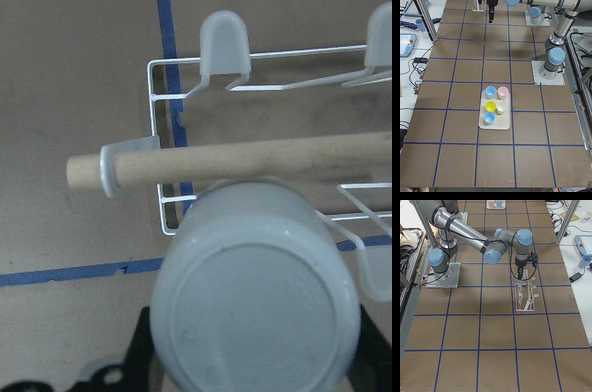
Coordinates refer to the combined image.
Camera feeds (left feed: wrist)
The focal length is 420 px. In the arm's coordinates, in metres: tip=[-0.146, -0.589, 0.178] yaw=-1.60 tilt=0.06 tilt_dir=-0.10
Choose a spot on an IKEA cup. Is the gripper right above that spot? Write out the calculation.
IKEA cup: pixel (255, 292)
Going straight down, the gripper lands at: (251, 328)
Offset right in the picture ≈ -0.001 m
Offset up in the picture ≈ 0.021 m
Picture right, in the arm's axes = (cos(yaw), sin(yaw)) = (cos(-1.60), sin(-1.60)) = (-0.029, -1.000)
Picture up, in the arm's axes = (-sin(yaw), cos(yaw)) = (1.000, -0.029)
Move = offset right × picture right + offset up × picture up = -0.001 × (-0.029, -1.000) + 0.021 × (1.000, -0.029) = (0.021, 0.000) m
Target = tip + move = (-0.146, -0.589) + (0.021, 0.000) = (-0.125, -0.589) m
Distance to move = √(0.021² + 0.000²) = 0.021 m
Lined up (within 0.02 m)? 0.021 ≥ 0.02, so no
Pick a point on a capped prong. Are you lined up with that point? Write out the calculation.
Capped prong: pixel (379, 273)
Going straight down, the gripper lands at: (251, 328)
Offset right in the picture ≈ 0.057 m
Offset up in the picture ≈ 0.015 m
Picture right, in the arm's axes = (cos(yaw), sin(yaw)) = (cos(-1.60), sin(-1.60)) = (-0.029, -1.000)
Picture up, in the arm's axes = (-sin(yaw), cos(yaw)) = (1.000, -0.029)
Move = offset right × picture right + offset up × picture up = 0.057 × (-0.029, -1.000) + 0.015 × (1.000, -0.029) = (0.013, -0.057) m
Target = tip + move = (-0.146, -0.589) + (0.013, -0.057) = (-0.133, -0.646) m
Distance to move = √(0.013² + (-0.057)²) = 0.058 m
Lined up (within 0.02 m)? 0.058 ≥ 0.02, so no
